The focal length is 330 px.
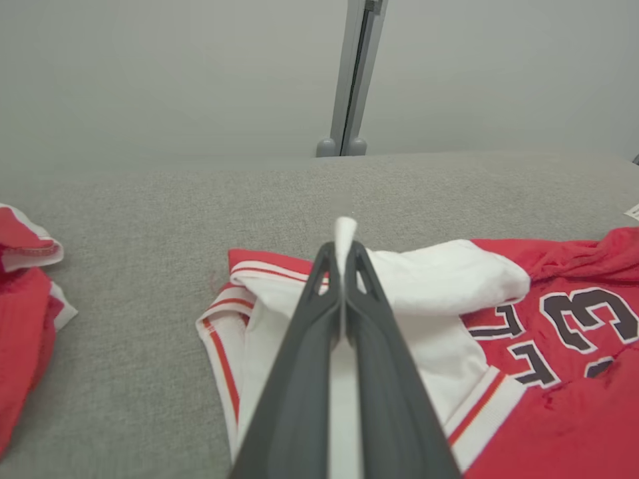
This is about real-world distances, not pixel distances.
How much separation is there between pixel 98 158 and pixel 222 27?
306mm

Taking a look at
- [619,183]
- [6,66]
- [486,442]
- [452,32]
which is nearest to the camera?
[486,442]

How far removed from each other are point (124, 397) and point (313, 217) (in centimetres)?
17.3

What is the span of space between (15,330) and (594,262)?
14.22 inches

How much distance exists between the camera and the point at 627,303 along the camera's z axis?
21.8cm

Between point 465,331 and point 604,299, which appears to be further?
point 604,299

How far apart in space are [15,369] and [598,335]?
319 mm

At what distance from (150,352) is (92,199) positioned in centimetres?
16.7

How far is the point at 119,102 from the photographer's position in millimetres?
528

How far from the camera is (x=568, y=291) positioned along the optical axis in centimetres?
22.5

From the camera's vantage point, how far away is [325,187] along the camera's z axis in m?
0.319

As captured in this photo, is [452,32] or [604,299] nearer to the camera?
[604,299]

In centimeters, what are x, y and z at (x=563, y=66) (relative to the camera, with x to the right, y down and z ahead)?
(53.7, -38.4, 64.8)

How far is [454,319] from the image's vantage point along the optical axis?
0.185 metres

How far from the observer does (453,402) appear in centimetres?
15.7

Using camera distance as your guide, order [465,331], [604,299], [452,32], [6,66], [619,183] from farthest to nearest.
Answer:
[452,32], [6,66], [619,183], [604,299], [465,331]

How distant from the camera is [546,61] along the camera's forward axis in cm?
63.4

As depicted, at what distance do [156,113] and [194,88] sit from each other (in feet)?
0.253

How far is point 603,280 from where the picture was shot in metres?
0.233

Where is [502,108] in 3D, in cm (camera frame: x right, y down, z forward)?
(41.8, -29.9, 69.7)

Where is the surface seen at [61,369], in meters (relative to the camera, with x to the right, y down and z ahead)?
(-0.129, 0.066, 0.173)

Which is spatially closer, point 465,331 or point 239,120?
point 465,331

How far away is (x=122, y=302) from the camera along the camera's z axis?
0.205 meters
